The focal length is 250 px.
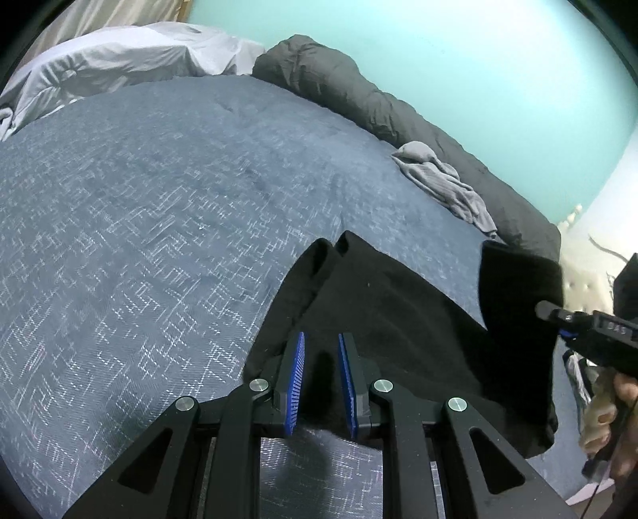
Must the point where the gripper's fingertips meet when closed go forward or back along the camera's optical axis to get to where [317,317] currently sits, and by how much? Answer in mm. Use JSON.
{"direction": "forward", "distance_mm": 35}

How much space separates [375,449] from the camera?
5.72 inches

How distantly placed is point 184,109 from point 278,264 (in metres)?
0.371

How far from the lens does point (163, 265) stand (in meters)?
0.152

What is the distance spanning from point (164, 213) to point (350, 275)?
0.559 feet

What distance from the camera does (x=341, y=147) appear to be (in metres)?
0.555

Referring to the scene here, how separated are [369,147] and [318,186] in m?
0.468

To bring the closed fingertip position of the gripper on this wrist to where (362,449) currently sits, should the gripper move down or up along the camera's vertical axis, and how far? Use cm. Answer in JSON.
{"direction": "down", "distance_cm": 9.3}

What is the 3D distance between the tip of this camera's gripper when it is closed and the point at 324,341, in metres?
0.030

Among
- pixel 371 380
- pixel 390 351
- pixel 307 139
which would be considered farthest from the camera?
pixel 307 139

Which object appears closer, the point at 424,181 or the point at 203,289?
the point at 203,289

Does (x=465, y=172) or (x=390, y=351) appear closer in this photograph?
(x=390, y=351)

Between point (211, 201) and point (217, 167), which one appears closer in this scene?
point (211, 201)

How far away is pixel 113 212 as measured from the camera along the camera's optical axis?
0.148 m

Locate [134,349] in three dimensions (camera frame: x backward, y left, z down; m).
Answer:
(-0.107, 0.107, 0.044)

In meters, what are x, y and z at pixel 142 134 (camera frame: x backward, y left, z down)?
(-0.225, 0.236, -0.182)

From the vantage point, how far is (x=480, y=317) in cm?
36.0

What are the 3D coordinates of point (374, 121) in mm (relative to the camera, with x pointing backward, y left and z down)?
(-778, -203, -559)

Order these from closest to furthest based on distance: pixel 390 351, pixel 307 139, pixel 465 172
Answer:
pixel 390 351 < pixel 307 139 < pixel 465 172

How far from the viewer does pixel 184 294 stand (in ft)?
0.491

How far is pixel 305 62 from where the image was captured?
0.657 m

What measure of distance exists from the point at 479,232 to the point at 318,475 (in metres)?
0.931

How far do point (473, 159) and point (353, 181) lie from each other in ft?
2.920

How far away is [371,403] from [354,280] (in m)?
0.135

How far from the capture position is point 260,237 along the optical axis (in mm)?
223

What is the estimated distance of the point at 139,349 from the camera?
4.31 inches

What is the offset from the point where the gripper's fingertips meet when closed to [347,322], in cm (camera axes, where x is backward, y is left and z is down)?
(-4.6, -2.0, 0.2)
